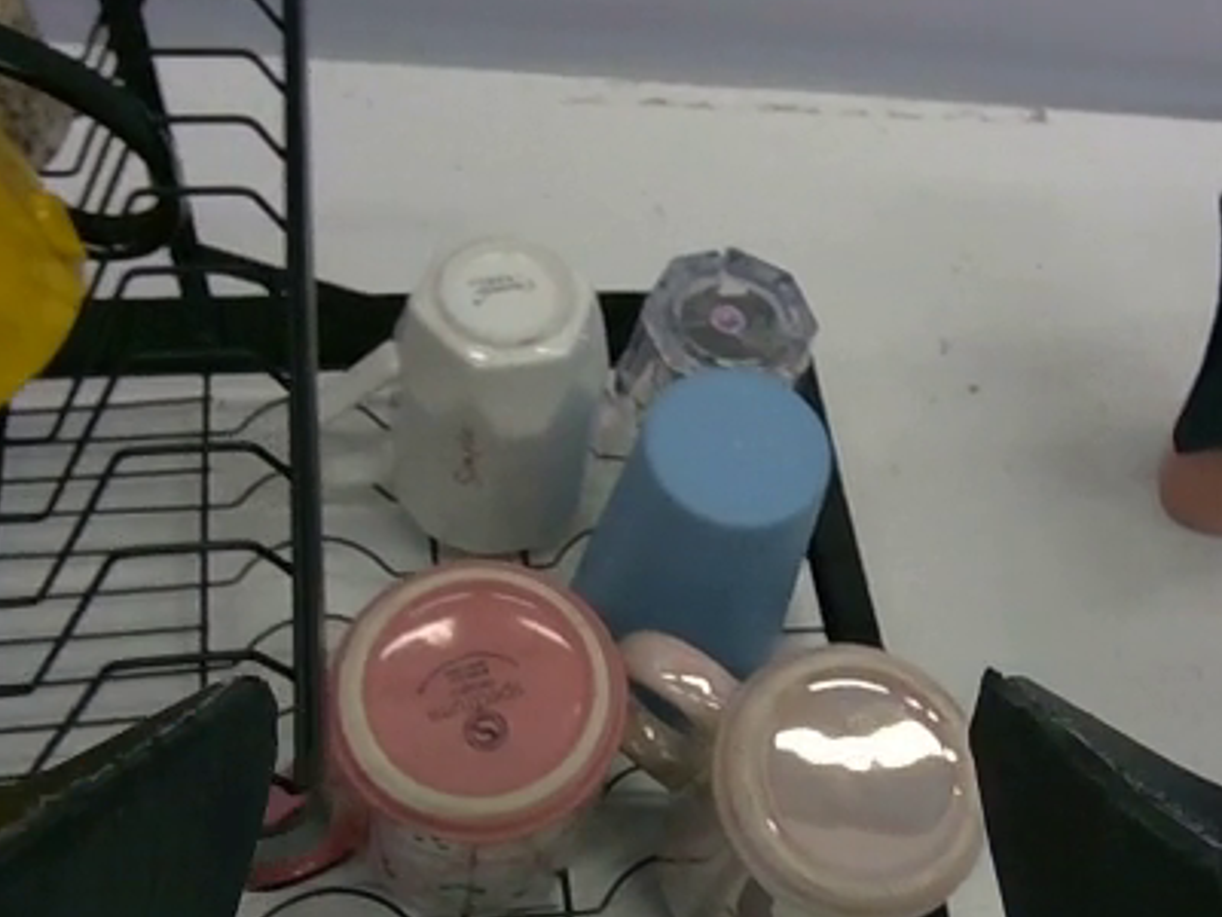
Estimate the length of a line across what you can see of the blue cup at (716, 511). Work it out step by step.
True size ~ 6.5 cm
Edges: (618, 479), (810, 543)
Size in pixels = sqrt((810 - 618)**2 + (543 - 479)**2) = 202 px
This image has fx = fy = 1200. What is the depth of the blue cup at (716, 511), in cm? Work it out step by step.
Distance from the camera = focal length * true size / size in pixels = 1200 * 6.5 / 202 = 38.6 cm
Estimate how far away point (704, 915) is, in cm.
41.5
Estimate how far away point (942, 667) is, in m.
0.53
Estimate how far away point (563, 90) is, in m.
0.65
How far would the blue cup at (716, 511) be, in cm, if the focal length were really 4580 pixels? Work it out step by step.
Distance from the camera = focal length * true size / size in pixels = 4580 * 6.5 / 202 = 147.4 cm
